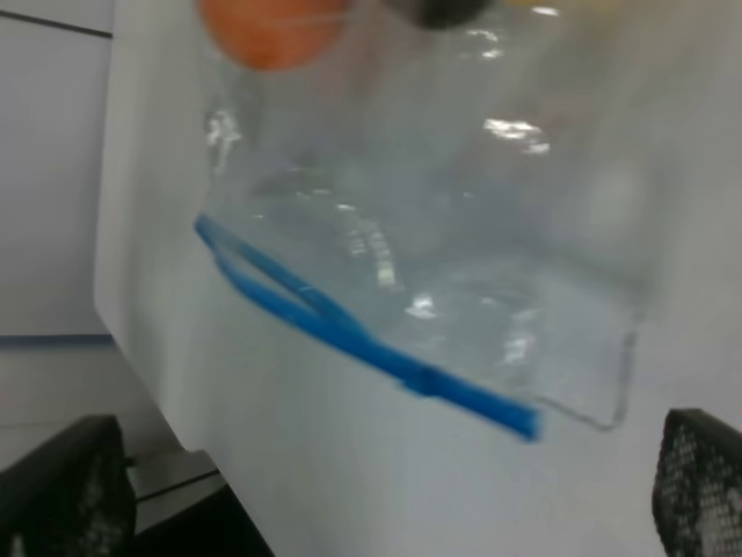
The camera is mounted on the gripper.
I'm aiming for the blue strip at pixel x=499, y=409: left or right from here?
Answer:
right
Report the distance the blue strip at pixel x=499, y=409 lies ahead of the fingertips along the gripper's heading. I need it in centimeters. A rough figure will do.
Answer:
13
